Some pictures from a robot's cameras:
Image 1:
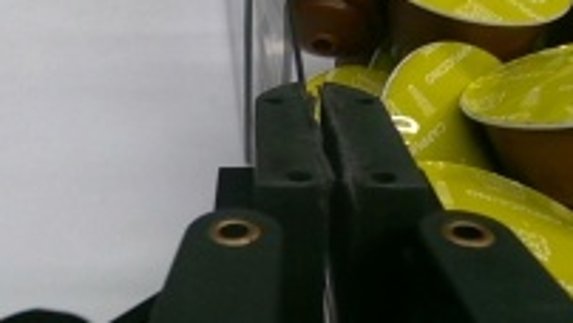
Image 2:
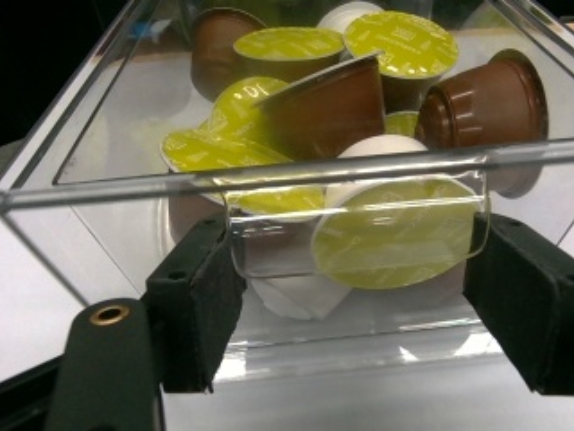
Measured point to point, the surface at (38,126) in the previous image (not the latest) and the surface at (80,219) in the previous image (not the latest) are 2.6in apart.
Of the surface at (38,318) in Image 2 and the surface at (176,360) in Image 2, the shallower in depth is the surface at (176,360) in Image 2.
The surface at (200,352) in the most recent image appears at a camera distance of 3.1in.
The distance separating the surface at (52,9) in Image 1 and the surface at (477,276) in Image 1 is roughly 14.5in.
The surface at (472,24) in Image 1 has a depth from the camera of 7.0in.
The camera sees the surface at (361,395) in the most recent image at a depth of 7.6in.
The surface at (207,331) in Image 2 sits 3.2in from the camera.
